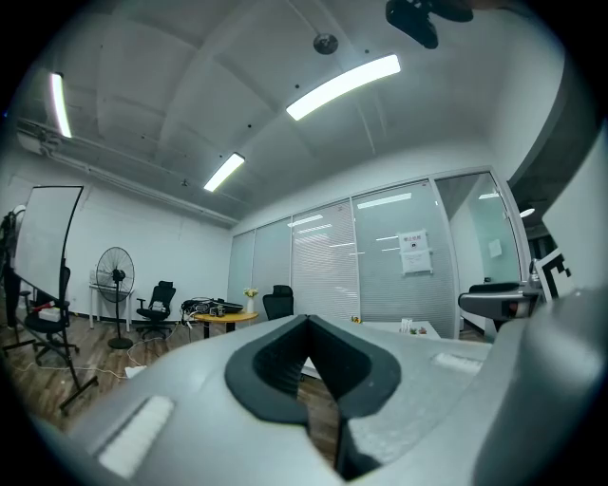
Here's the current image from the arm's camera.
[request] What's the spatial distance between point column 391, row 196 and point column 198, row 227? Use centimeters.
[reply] 399.4 cm.
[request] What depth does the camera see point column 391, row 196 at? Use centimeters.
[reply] 159.2 cm.
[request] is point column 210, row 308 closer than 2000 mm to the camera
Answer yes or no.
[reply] Yes.
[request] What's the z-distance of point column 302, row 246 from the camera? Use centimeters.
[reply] 221.5 cm.
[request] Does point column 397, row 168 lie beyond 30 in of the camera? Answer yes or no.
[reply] Yes.
